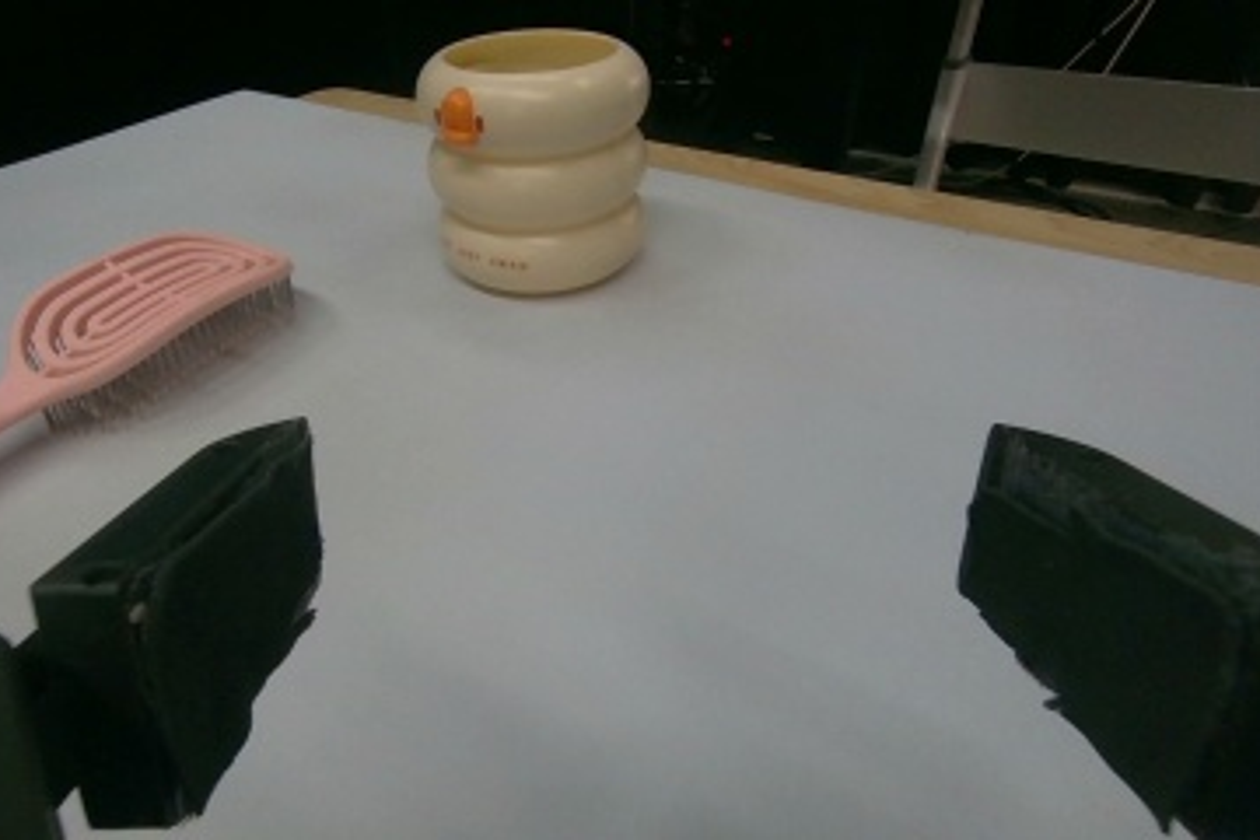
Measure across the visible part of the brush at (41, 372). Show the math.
Actual size ~ 4.6 cm
Edge pixels: (15, 319), (68, 425)
Size in the image = sqrt((68 - 15)**2 + (425 - 319)**2) = 119 px
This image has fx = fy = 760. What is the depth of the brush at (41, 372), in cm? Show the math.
Depth = focal length * actual size / size in the image = 760 * 4.6 / 119 = 29.4 cm
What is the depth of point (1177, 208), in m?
1.695
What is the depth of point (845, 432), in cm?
27.2
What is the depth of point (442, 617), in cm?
21.8
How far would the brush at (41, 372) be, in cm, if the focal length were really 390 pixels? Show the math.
Depth = focal length * actual size / size in the image = 390 * 4.6 / 119 = 15.1 cm
